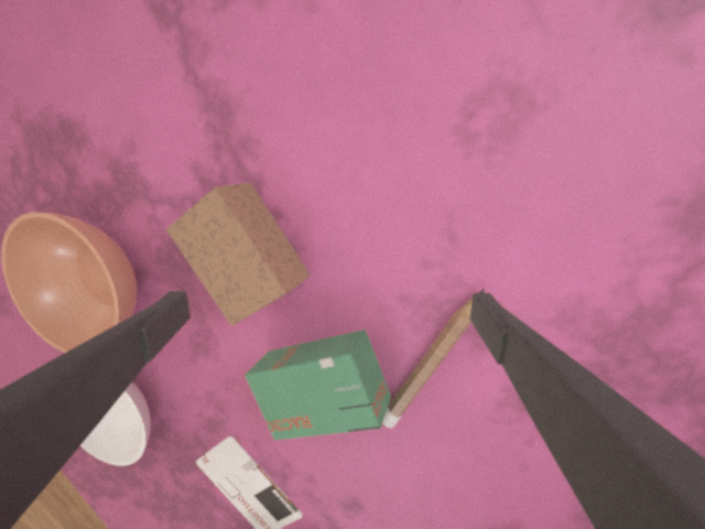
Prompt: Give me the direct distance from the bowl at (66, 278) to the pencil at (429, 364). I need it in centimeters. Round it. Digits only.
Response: 27

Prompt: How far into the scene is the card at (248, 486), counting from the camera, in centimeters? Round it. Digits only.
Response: 29

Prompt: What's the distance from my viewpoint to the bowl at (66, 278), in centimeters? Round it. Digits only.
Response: 27

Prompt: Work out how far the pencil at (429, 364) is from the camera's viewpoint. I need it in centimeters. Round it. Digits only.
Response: 20

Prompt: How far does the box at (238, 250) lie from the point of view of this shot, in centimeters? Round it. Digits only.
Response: 19

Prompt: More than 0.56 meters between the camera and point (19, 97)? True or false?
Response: false

